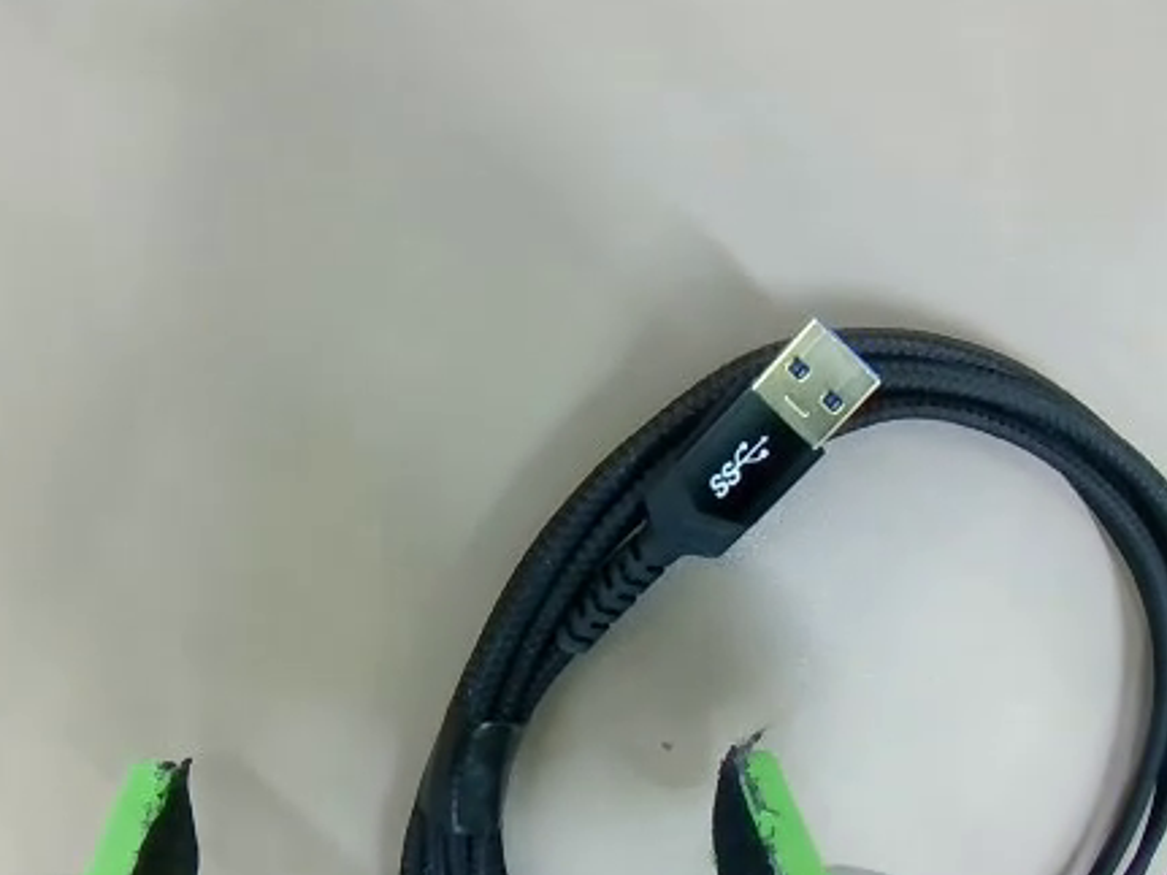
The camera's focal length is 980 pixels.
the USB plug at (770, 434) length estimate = 3.6 centimetres
